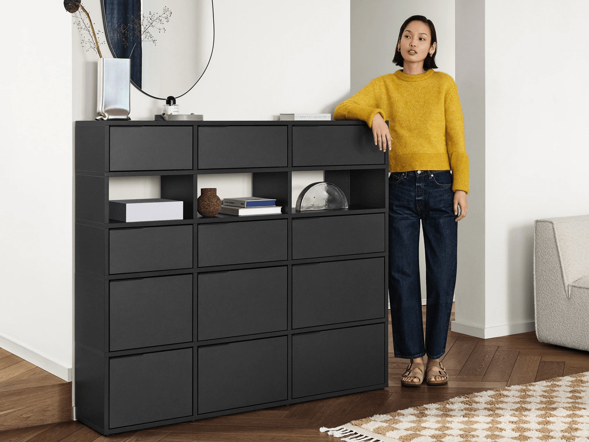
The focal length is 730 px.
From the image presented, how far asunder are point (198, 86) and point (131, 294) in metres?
0.98

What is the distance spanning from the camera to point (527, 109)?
4.41 metres

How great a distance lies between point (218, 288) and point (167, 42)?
1.07 meters

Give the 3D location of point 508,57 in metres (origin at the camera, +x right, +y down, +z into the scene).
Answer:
(1.27, -0.96, 4.30)

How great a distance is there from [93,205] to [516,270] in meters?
2.73

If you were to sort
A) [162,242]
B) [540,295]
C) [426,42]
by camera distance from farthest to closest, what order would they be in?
[540,295] > [426,42] > [162,242]

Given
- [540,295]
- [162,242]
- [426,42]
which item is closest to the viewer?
[162,242]

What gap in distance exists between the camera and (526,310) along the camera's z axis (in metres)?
4.53

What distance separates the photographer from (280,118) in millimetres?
3348

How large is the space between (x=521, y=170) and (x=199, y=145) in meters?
2.33

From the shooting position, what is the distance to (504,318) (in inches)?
175

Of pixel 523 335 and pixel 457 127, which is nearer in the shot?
pixel 457 127

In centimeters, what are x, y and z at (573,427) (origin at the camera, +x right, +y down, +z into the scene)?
(108, 80, 281)

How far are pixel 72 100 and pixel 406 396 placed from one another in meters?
1.91

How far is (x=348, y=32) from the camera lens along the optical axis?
3547mm

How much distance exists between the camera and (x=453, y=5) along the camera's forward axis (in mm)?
5348

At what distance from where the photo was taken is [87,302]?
9.32 ft

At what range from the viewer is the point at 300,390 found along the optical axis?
317 cm

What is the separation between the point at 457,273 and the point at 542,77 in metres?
1.31

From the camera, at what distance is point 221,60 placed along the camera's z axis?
3213mm

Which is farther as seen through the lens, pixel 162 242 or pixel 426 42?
pixel 426 42

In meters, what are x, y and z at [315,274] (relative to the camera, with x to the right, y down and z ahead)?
(0.09, 0.23, 3.16)
